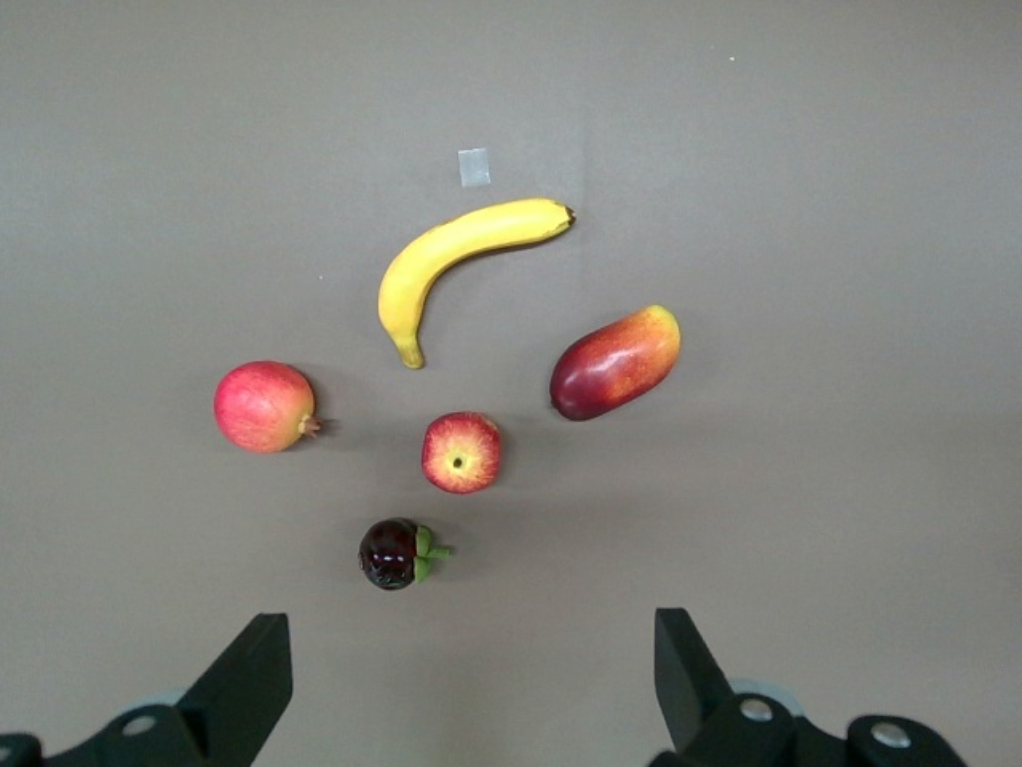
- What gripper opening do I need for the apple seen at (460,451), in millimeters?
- Approximately 64 millimeters
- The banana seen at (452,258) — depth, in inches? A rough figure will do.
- Approximately 20 inches
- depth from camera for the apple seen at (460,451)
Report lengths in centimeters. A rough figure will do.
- Approximately 50 centimeters
